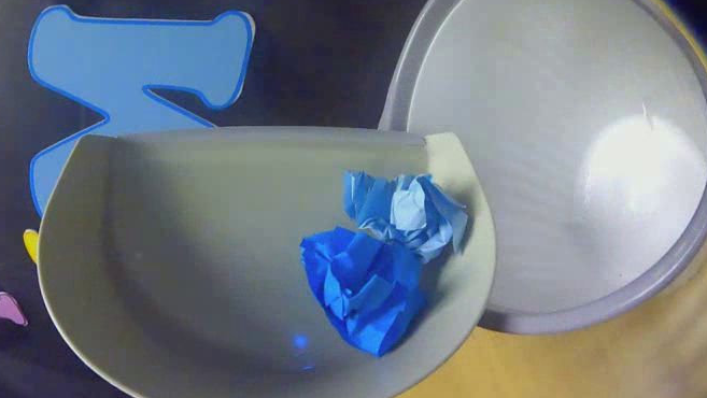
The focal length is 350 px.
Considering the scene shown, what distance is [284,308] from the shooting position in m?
0.159

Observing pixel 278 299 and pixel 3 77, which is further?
pixel 3 77

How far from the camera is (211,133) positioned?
0.603 ft

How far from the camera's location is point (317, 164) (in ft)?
0.630

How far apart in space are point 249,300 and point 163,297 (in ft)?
0.143

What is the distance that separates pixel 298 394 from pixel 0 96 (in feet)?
2.060

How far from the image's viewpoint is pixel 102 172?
0.162 m

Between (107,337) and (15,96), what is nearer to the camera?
(107,337)

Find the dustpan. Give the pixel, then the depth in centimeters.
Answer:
(202, 280), 15.9 centimeters

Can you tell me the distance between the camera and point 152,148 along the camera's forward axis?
0.175 m

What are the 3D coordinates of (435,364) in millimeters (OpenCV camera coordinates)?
(33, 63, 113)

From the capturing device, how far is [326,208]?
0.614ft

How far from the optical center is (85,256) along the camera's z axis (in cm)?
13.5

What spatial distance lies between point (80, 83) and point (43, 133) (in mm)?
120

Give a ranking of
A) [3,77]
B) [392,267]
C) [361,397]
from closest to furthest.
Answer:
[361,397]
[392,267]
[3,77]

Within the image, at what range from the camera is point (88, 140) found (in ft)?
0.521

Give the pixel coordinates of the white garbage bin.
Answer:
(569,129)

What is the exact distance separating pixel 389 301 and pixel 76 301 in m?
0.139

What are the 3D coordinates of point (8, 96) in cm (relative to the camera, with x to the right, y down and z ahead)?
(-49.7, -23.3, 33.8)
